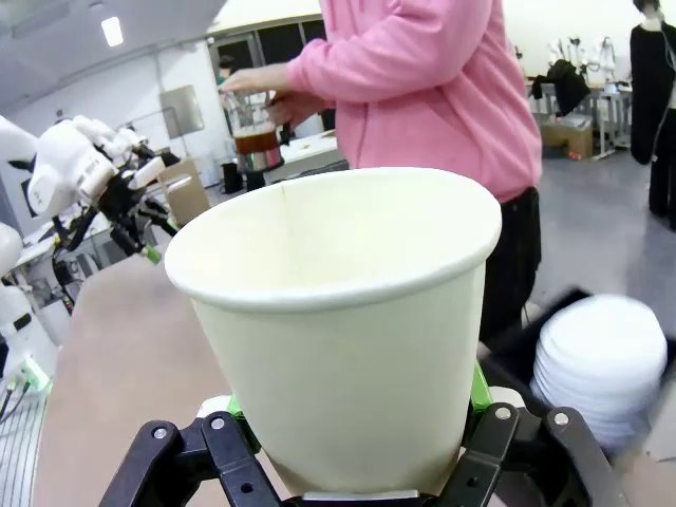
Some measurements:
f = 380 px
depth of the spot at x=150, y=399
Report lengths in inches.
It's about 17.9in away.

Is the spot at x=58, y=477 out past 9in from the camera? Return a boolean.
true

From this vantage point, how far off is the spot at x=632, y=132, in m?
Somewhere near 2.053m.

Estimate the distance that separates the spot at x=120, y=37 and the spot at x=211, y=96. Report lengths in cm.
Straight line: 224.5cm.

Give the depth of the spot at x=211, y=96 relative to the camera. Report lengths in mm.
I'd estimate 5898mm.

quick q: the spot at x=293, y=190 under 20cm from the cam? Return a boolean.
true

